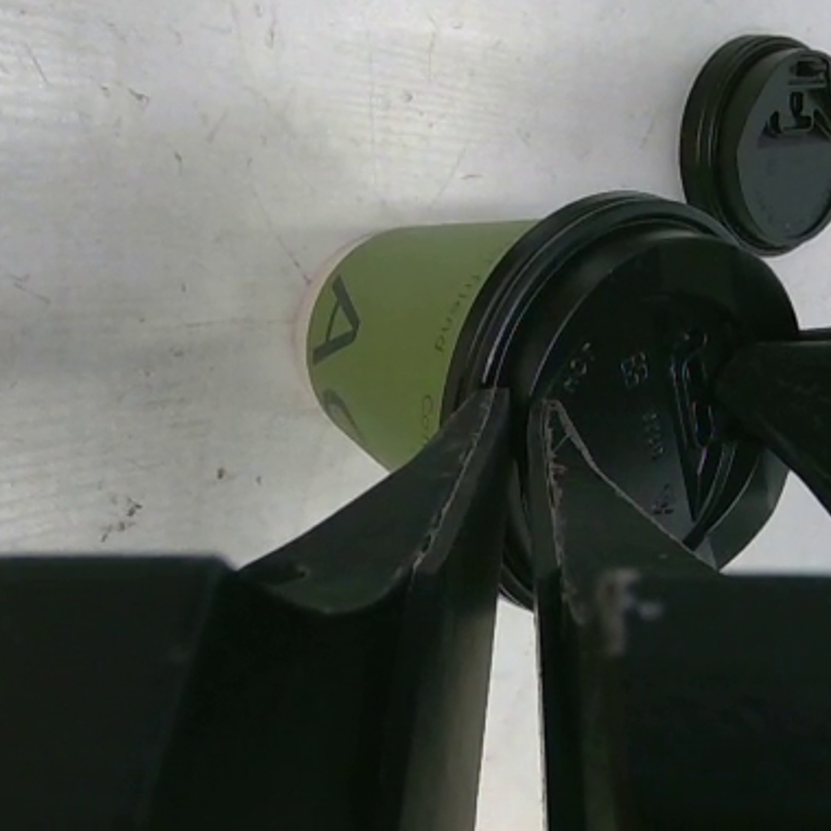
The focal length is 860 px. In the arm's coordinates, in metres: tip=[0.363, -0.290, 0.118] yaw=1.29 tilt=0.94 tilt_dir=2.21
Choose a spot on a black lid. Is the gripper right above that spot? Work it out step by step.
Black lid: at (773, 108)
Where the gripper would land: (403, 371)
Error right in the picture ≈ 0.196 m
Error up in the picture ≈ 0.063 m
Picture right, in the arm's axes = (cos(yaw), sin(yaw)) = (cos(1.29), sin(1.29)) = (0.277, 0.961)
Picture up, in the arm's axes = (-sin(yaw), cos(yaw)) = (-0.961, 0.277)
Move = error right × picture right + error up × picture up = 0.196 × (0.277, 0.961) + 0.063 × (-0.961, 0.277) = (-0.006, 0.206) m
New position = tip + move = (0.363, -0.290) + (-0.006, 0.206) = (0.357, -0.084) m
Length of the move = √((-0.006)² + 0.206²) = 0.206 m
Lined up (within 0.02 m)? 0.206 ≥ 0.02, so no
